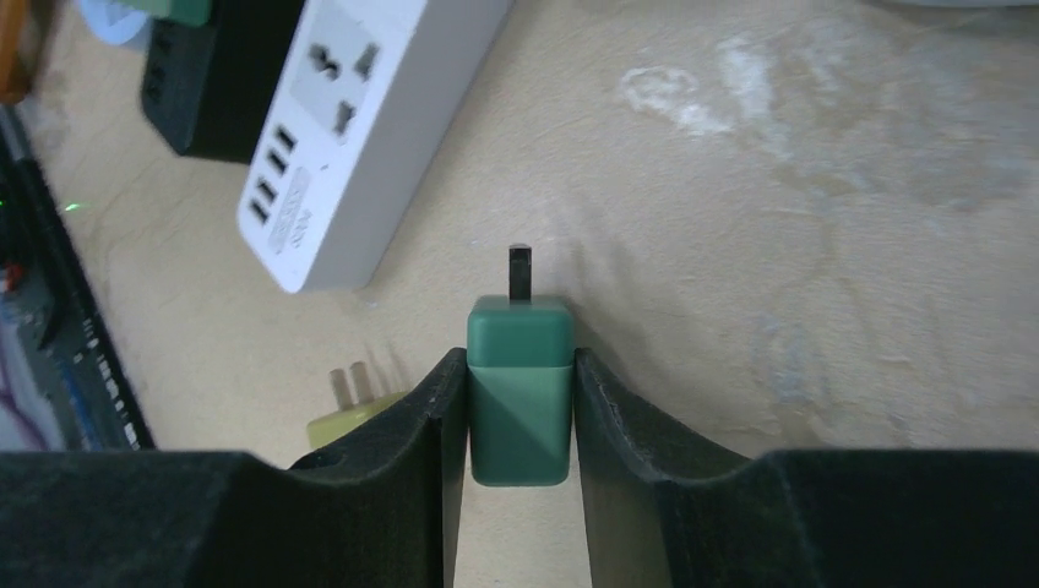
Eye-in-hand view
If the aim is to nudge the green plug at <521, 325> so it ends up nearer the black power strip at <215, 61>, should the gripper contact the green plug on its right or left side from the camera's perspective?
right

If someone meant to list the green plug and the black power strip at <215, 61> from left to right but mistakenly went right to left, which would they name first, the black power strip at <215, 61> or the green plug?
the green plug

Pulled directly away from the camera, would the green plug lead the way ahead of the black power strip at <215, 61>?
no

